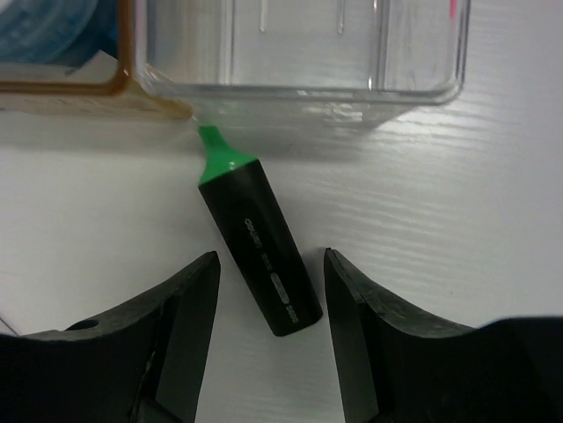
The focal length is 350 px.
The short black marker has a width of 2.6 centimetres.
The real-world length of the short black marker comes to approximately 9.3 centimetres.
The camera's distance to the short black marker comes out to 14.0 centimetres.
